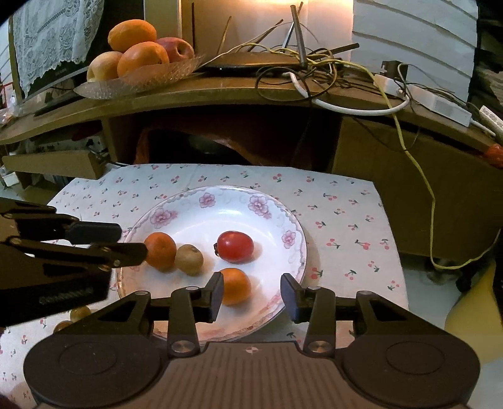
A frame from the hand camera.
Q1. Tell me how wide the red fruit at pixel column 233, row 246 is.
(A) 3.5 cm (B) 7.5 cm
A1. A

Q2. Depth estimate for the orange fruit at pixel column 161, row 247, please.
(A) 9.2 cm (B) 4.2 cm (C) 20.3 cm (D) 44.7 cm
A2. C

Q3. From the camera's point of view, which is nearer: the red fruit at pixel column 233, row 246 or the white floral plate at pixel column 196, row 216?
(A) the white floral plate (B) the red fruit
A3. B

